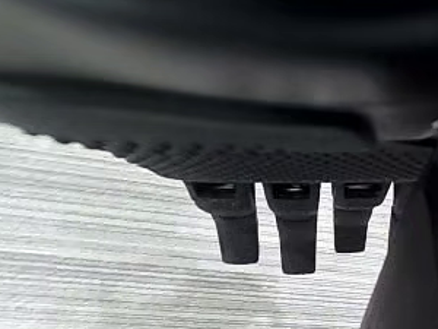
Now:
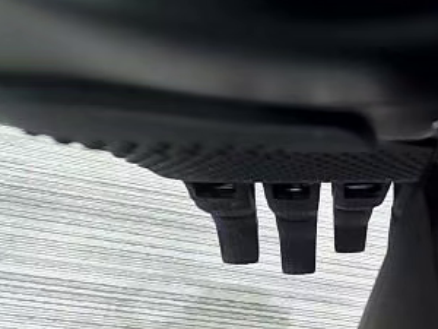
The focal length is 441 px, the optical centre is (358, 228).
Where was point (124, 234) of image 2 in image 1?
[103, 207]
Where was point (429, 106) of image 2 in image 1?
on the gripper
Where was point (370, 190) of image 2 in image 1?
on the gripper
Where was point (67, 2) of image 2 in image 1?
on the gripper
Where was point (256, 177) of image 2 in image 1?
on the gripper
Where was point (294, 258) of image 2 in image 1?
on the gripper
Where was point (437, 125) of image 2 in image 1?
on the gripper
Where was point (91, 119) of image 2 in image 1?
on the gripper
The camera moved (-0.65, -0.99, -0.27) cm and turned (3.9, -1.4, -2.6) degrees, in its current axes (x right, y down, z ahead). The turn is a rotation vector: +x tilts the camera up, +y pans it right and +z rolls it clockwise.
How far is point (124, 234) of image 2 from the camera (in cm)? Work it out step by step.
In image 1: (103, 207)
Lens distortion: small
With the camera's turn undone = (103, 207) rotated by (-3.9, 1.4, 2.6) degrees = (118, 226)
Shift in y = 226 - 234 = -8 px, too small to triangulate
Depth by eye ≈ 57.0 cm
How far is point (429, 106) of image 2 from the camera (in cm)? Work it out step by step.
In image 1: it moves with the camera, so can't triangulate
Depth by eye ≈ 6.9 cm
